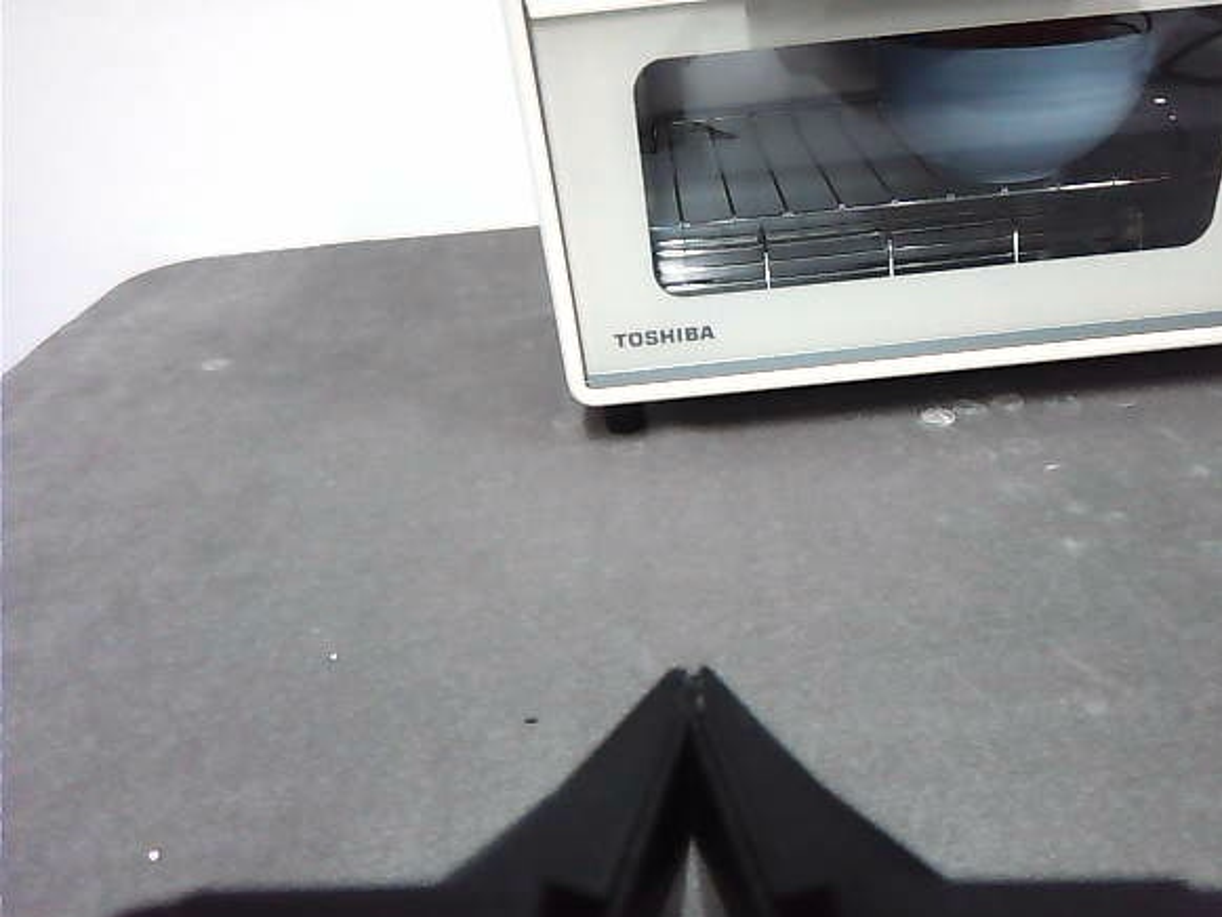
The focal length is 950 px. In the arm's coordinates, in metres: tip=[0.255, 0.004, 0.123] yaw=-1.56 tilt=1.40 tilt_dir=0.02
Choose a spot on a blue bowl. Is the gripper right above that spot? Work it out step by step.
Blue bowl: at (993, 114)
Where the gripper would land: below the image
Gap right in the image ≈ 0.118 m
Gap up in the image ≈ 0.288 m
Image right, in the arm's axes = (cos(yaw), sin(yaw)) = (cos(-1.56), sin(-1.56)) = (0.011, -1.000)
Image up, in the arm's axes = (-sin(yaw), cos(yaw)) = (1.000, 0.011)
Move = gap right × image right + gap up × image up = 0.118 × (0.011, -1.000) + 0.288 × (1.000, 0.011) = (0.289, -0.115) m
Target = tip + move = (0.255, 0.004) + (0.289, -0.115) = (0.544, -0.111) m
Length of the move = √(0.289² + (-0.115)²) = 0.311 m
Lined up (within 0.02 m)? 0.311 ≥ 0.02, so no
